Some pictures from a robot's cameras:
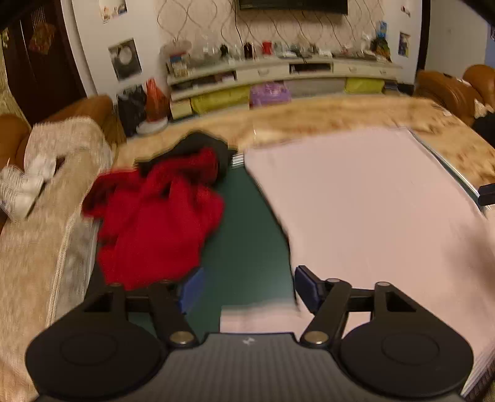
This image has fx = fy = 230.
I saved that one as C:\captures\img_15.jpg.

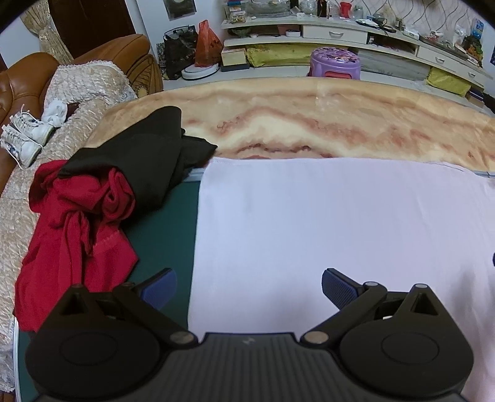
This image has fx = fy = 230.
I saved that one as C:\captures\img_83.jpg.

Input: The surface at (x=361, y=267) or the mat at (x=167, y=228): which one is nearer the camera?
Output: the surface at (x=361, y=267)
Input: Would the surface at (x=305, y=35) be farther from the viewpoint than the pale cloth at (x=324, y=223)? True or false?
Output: true
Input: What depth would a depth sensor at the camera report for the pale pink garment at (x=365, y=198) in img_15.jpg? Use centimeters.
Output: around 38.5 centimetres
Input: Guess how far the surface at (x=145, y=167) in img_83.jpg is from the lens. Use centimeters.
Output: around 23.2 centimetres
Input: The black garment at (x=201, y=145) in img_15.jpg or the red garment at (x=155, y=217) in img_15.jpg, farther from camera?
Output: the black garment
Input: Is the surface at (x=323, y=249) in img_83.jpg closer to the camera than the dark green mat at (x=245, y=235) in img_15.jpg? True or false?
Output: true
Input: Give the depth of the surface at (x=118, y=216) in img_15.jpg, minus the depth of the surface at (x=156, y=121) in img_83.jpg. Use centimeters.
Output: 6.9 centimetres
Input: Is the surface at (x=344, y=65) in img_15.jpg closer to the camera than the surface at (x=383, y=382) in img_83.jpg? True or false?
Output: false
